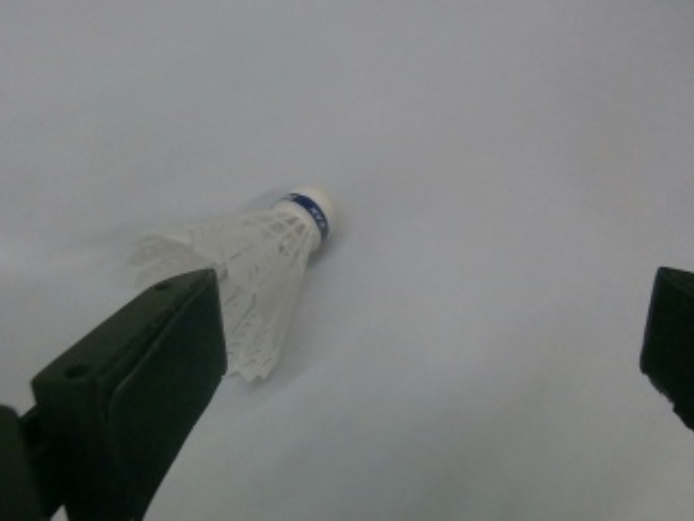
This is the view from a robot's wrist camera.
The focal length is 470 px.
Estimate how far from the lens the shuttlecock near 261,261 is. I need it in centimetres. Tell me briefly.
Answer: That's 16.8 centimetres.
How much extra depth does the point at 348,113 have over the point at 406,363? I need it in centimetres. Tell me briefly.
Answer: About 4.5 centimetres.
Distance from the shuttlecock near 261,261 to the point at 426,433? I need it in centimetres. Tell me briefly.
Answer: Just about 9.8 centimetres.
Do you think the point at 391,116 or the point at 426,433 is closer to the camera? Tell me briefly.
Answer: The nearer one is the point at 426,433.
